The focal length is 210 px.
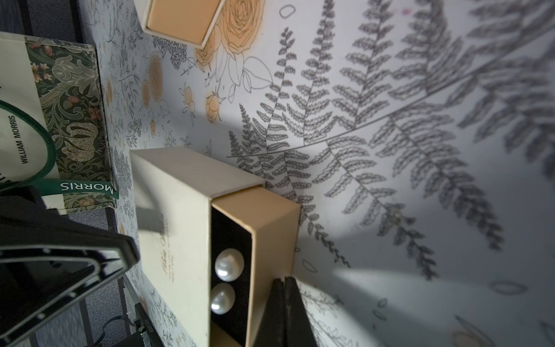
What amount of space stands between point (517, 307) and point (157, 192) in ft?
0.493

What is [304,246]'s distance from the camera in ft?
0.330

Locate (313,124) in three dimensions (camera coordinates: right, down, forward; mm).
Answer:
(15, -19, 87)

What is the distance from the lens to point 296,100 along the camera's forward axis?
0.301 ft

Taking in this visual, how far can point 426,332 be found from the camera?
0.223 ft

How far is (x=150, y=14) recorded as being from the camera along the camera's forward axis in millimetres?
110

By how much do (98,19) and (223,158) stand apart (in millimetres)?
420

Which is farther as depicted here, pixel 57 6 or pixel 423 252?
pixel 57 6

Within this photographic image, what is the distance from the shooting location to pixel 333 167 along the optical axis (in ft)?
0.275

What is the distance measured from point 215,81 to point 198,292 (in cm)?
11.6

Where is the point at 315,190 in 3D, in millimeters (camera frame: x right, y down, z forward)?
(17, 7, 92)

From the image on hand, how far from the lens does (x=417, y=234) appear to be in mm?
66

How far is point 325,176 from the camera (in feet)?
0.285

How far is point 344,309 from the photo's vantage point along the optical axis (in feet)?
0.294

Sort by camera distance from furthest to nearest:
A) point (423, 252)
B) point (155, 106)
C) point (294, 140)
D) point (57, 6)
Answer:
point (57, 6) → point (155, 106) → point (294, 140) → point (423, 252)

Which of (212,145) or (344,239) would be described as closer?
(344,239)

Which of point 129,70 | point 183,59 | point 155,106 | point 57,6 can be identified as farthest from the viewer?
point 57,6

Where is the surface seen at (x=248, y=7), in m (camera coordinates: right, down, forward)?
(-0.014, -0.079, 0.105)

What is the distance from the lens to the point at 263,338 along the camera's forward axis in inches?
2.47

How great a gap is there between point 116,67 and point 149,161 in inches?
11.53

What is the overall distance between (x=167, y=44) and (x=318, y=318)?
0.719ft

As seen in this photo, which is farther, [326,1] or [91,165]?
[91,165]

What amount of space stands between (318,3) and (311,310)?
12.7 cm
